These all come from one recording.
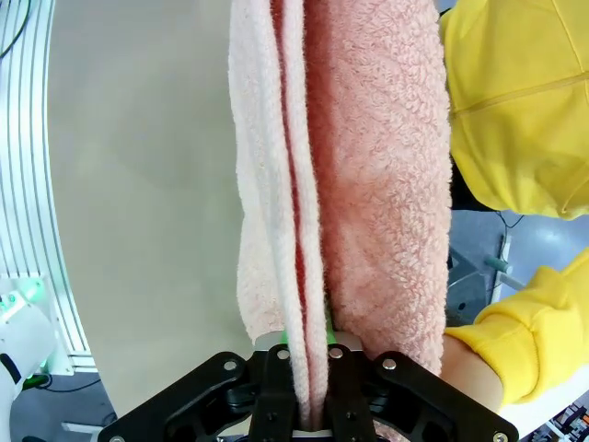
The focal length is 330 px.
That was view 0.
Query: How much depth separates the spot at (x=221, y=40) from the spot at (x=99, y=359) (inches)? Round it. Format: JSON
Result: {"result_in": 3}
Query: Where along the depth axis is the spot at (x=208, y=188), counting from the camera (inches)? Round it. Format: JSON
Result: {"result_in": 17}
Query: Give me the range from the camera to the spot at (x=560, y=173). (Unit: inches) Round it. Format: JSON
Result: {"result_in": 12}
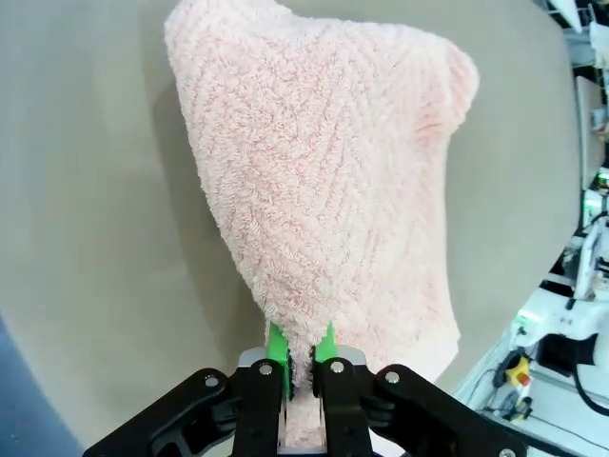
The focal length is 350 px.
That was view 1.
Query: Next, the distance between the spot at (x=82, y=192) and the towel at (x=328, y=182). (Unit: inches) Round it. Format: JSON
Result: {"result_in": 5}
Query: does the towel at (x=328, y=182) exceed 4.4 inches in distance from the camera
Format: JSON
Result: {"result": true}
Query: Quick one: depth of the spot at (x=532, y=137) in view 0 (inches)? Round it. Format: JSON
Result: {"result_in": 13}
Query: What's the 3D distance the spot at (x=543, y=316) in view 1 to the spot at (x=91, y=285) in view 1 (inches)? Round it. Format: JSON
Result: {"result_in": 41}
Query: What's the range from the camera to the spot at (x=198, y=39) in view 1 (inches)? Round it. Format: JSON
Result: {"result_in": 4}
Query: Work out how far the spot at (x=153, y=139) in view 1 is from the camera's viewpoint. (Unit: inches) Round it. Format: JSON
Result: {"result_in": 7}
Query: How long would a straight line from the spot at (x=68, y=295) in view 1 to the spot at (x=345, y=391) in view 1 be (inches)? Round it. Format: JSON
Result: {"result_in": 6}
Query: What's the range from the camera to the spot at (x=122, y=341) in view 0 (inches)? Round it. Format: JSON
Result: {"result_in": 18}
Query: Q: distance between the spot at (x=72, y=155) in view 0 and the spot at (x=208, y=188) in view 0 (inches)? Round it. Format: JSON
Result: {"result_in": 8}
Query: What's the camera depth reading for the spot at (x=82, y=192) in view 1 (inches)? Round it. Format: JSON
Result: {"result_in": 6}
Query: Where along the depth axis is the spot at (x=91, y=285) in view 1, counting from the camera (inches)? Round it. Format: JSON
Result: {"result_in": 6}
